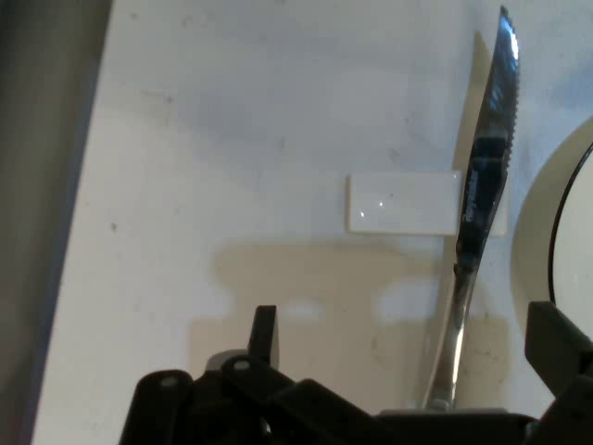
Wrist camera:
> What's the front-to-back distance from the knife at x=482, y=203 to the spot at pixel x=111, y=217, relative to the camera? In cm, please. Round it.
6
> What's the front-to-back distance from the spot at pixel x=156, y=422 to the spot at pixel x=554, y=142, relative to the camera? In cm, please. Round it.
16
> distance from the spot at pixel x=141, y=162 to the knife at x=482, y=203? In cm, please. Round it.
18
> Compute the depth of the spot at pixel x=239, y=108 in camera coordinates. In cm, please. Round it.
30
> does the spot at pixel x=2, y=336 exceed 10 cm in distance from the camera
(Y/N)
Y.
